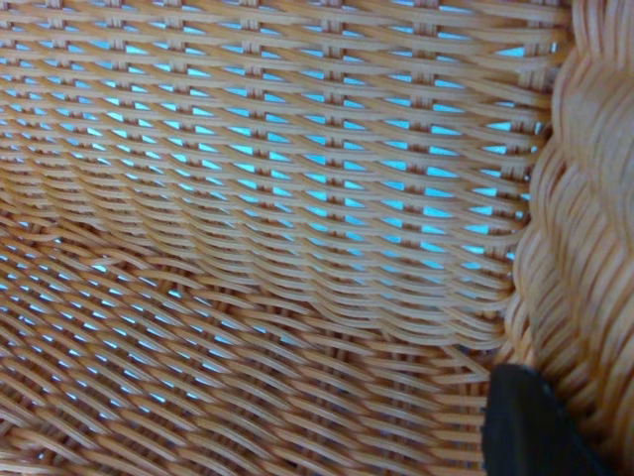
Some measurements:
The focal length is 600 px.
Question: Give the 3D distance separating the surface at 524,388 and the surface at 545,406. I need it in mm. Return JSON.
Answer: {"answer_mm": 6}

Question: Give the 3D distance separating the surface at 500,422 and the surface at 532,405. I need it in mm. Return JSON.
Answer: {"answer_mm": 7}

Question: Tell me how far into the scene the surface at 524,388 sits, measured from the camera. I need it in mm. Return JSON.
Answer: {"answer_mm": 111}

Question: Could you estimate how far the surface at 500,422 is from the camera in mm? Return JSON.
Answer: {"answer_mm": 108}

Question: I want to know how far the surface at 545,406 is from the camera. I need it in mm. Return JSON.
Answer: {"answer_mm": 105}

Question: What distance is the surface at 527,405 from the camera at in mm? Return JSON.
Answer: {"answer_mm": 105}

Question: Need depth of the surface at 532,405 from the camera. I need it in mm. Return JSON.
Answer: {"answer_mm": 105}

